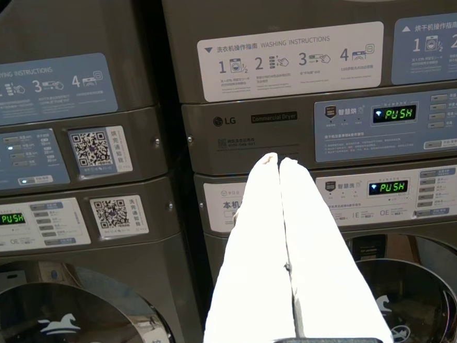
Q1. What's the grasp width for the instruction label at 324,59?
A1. 9.4cm

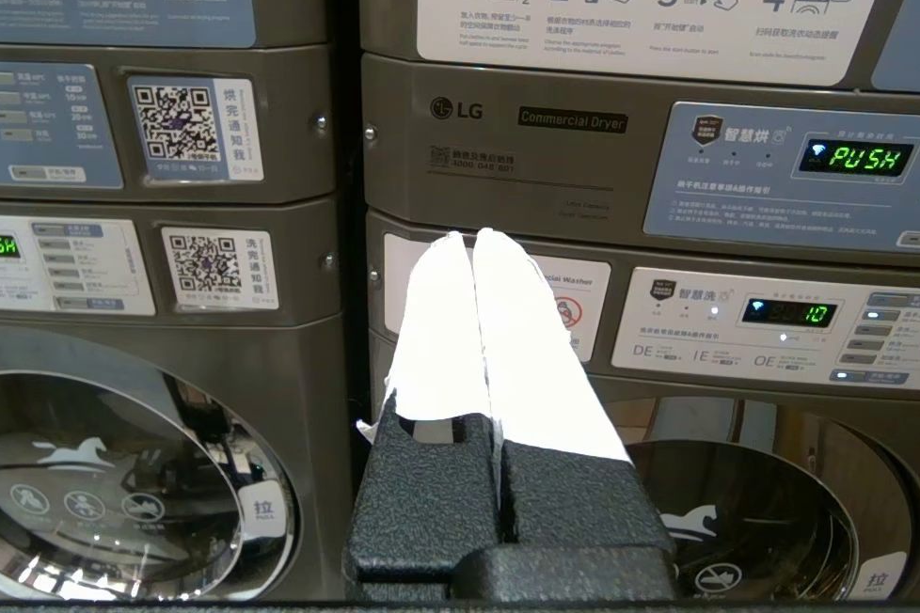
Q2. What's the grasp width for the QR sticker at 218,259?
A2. 9.7cm

